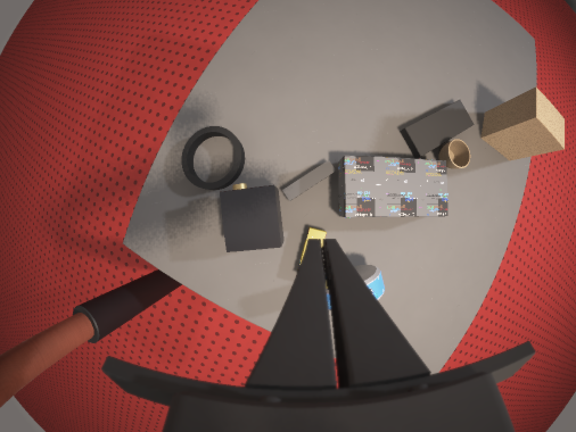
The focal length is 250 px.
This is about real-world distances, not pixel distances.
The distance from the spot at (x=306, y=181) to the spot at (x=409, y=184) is 14.2 centimetres.
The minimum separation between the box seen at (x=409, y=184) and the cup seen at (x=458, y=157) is 1.5 centimetres.
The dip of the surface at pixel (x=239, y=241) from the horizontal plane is 0°.
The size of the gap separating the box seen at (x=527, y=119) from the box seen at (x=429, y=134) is 3.5 centimetres.
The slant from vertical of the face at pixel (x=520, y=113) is 0°.
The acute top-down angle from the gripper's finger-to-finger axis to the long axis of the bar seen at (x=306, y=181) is 33°.
